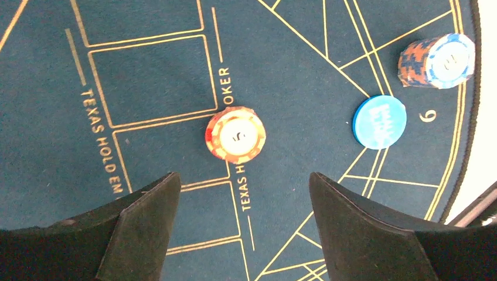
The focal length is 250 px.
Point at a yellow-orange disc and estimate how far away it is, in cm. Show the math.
Position in the image: (235, 132)
Edges: (221, 112), (249, 160)
Size in pixels = sqrt((249 - 221)^2 + (160 - 112)^2) = 56 px
Actual size ≈ 4.2 cm
Depth = focal length * actual size / size in pixels = 250 * 4.2 / 56 = 18.8 cm
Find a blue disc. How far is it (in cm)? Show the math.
Position in the image: (380, 117)
Edges: (366, 147), (392, 96)
Size in pixels = sqrt((392 - 366)^2 + (147 - 96)^2) = 57 px
Actual size ≈ 5.0 cm
Depth = focal length * actual size / size in pixels = 250 * 5.0 / 57 = 21.9 cm
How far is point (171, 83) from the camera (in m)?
0.203
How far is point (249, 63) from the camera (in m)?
0.206
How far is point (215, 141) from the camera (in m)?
0.188
